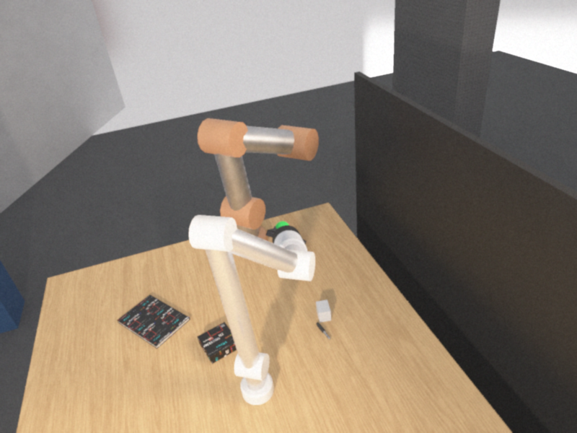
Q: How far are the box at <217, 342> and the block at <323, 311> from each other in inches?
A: 11.5 inches
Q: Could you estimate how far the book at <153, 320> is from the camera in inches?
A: 50.0 inches
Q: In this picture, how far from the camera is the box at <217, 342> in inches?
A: 45.4 inches
